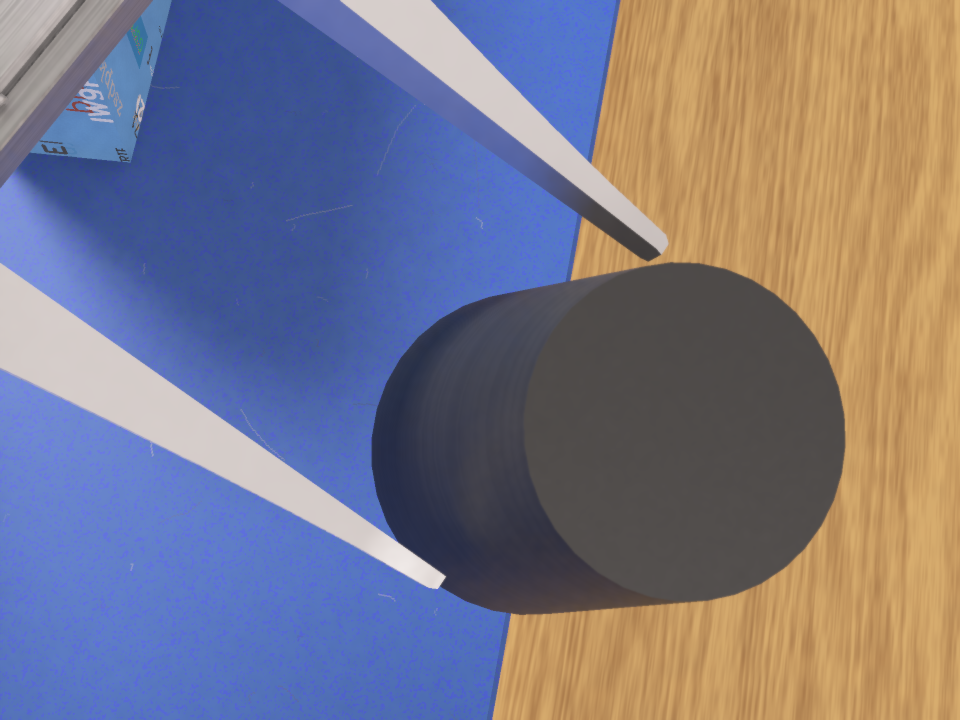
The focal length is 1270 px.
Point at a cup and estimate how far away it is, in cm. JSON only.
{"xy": [611, 442], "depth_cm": 21.3}
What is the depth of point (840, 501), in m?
1.492
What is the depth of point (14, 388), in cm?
50.6
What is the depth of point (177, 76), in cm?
57.0
